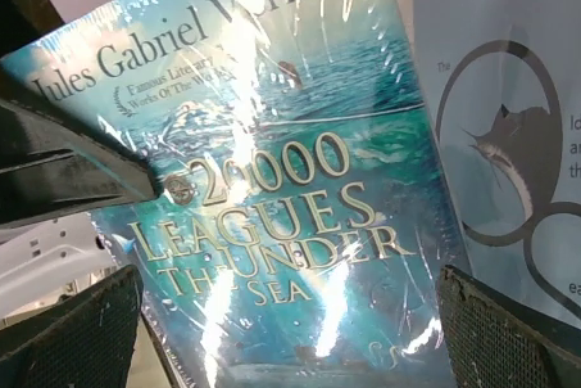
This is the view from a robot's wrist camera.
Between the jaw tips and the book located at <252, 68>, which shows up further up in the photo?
The book located at <252, 68>.
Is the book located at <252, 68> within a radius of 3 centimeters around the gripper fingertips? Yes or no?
No.
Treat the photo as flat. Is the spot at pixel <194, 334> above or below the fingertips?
Below.
